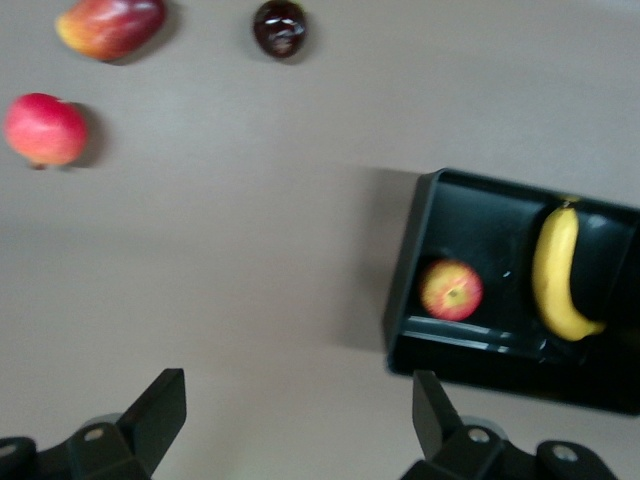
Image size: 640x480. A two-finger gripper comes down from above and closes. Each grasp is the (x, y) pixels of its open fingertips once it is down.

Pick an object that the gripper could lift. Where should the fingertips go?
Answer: [[420, 310], [474, 263]]

